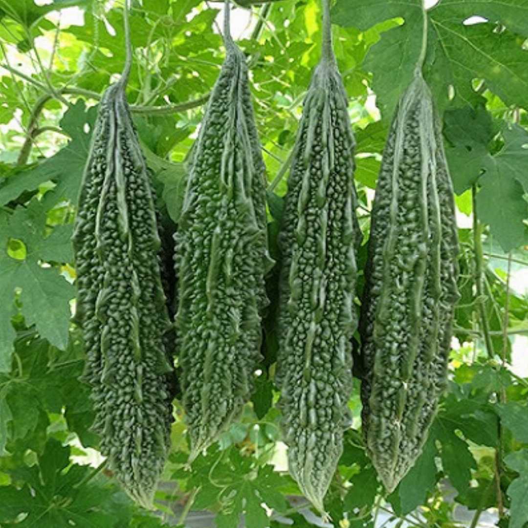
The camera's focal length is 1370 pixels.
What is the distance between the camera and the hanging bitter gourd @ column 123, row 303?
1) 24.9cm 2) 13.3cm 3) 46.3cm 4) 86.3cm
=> 4) 86.3cm
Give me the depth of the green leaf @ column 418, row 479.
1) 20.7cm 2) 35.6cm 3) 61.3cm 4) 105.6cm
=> 4) 105.6cm
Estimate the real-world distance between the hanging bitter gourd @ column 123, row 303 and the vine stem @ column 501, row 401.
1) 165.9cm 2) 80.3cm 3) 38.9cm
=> 3) 38.9cm
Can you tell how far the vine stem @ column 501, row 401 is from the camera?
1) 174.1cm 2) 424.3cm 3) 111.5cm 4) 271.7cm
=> 3) 111.5cm
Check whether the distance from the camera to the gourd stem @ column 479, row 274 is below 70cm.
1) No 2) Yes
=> 1) No
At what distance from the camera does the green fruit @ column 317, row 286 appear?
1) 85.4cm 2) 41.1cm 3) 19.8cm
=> 1) 85.4cm
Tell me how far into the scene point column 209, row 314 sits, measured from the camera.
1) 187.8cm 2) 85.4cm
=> 2) 85.4cm
